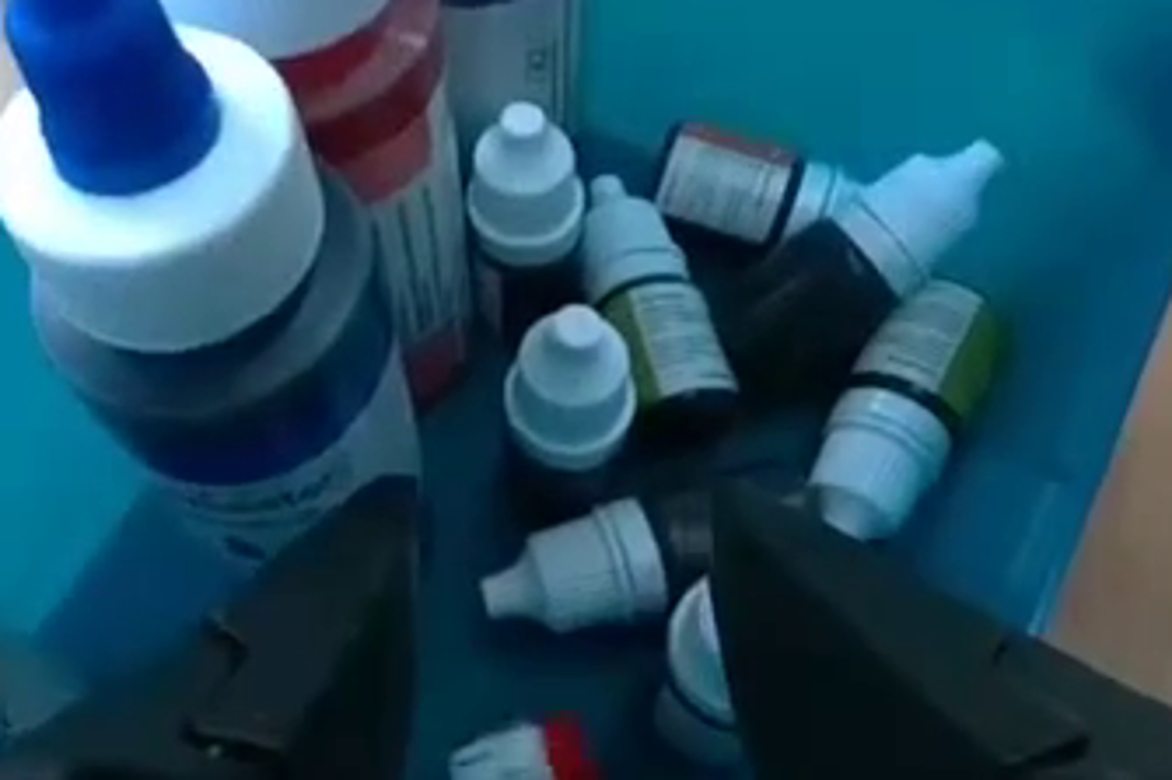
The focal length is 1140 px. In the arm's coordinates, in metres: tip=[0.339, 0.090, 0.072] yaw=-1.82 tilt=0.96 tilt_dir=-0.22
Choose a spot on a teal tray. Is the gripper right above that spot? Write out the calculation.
Teal tray: at (844, 12)
Spot straight below the gripper: (577, 701)
Gap right in the image ≈ 0.044 m
Gap up in the image ≈ 0.092 m
Image right, in the arm's axes = (cos(yaw), sin(yaw)) = (cos(-1.82), sin(-1.82)) = (-0.247, -0.969)
Image up, in the arm's axes = (-sin(yaw), cos(yaw)) = (0.969, -0.247)
Move = gap right × image right + gap up × image up = 0.044 × (-0.247, -0.969) + 0.092 × (0.969, -0.247) = (0.078, -0.065) m
Target = tip + move = (0.339, 0.090) + (0.078, -0.065) = (0.417, 0.025) m
Length of the move = √(0.078² + (-0.065)²) = 0.102 m
Lined up (within 0.02 m)? 0.102 ≥ 0.02, so no
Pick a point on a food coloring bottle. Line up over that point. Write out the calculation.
Food coloring bottle: at (183, 229)
Spot straight below the gripper: (577, 701)
Gap right in the image ≈ -0.033 m
Gap up in the image ≈ 0.013 m
Image right, in the arm's axes = (cos(yaw), sin(yaw)) = (cos(-1.82), sin(-1.82)) = (-0.247, -0.969)
Image up, in the arm's axes = (-sin(yaw), cos(yaw)) = (0.969, -0.247)
Move = gap right × image right + gap up × image up = -0.033 × (-0.247, -0.969) + 0.013 × (0.969, -0.247) = (0.021, 0.029) m
Target = tip + move = (0.339, 0.090) + (0.021, 0.029) = (0.360, 0.119) m
Length of the move = √(0.021² + 0.029²) = 0.036 m
Already lined up (within 0.02 m)? 0.036 ≥ 0.02, so no
